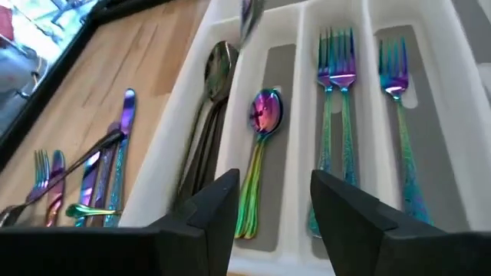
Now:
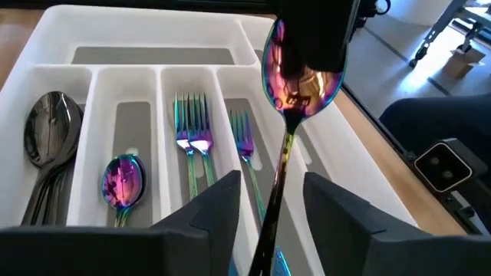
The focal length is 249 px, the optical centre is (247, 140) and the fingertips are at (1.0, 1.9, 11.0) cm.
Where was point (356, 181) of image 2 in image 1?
out of view
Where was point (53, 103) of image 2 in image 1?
[220, 50]
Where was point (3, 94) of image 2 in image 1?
[192, 47]
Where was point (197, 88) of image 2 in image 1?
[344, 21]
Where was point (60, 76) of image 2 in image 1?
[227, 28]
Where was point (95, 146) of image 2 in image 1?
[247, 83]
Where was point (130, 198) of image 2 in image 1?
[268, 127]
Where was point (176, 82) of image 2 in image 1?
[321, 18]
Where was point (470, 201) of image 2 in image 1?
out of view
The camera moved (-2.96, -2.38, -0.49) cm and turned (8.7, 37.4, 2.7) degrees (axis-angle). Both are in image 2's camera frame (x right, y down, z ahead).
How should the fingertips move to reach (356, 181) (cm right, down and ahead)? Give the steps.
In image 1: out of view, so can't triangulate
Depth by eye ≈ 24.0 cm
Right of the camera = (x − centre x) × depth ÷ focal length = (356 − 247) × 24.0 ÷ 249 = 10.5 cm
Down from the camera = (y − centre y) × depth ÷ focal length = (181 − 140) × 24.0 ÷ 249 = 4.0 cm
From the fingertips = (right, down, depth) − fingertips = (10.5, 4.0, 24.0) − (1.0, 1.9, 11.0) = (9.5, 2.1, 13.0) cm
Between the fingers? no
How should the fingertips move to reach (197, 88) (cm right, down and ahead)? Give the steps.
In image 1: (344, 21)
Lens distortion: small
With the camera's turn undone = (344, 21) rotated by (-8.7, -37.4, -2.7) degrees = (170, 67)
Shift in x = 170 − 197 = -27 px
Pixels from centre = 170 − 247 = -77 px
Depth = (focal length × move right − pixels from centre × move ahead) ÷ shift = (249 × (-2.96) − (-77) × (-0.49)) ÷ (-27) = (-737.04 − 37.73) ÷ (-27) = -774.77 ÷ (-27) = 28.7 cm
Right of the camera = (x − centre x) × depth ÷ focal length = (197 − 247) × 28.7 ÷ 249 = -5.8 cm
Down from the camera = (y − centre y) × depth ÷ focal length = (88 − 140) × 28.7 ÷ 249 = -6.0 cm
From the fingertips = (right, down, depth) − fingertips = (-5.8, -6.0, 28.7) − (1.0, 1.9, 11.0) = (-6.8, -7.9, 17.7) cm
Between the fingers? no
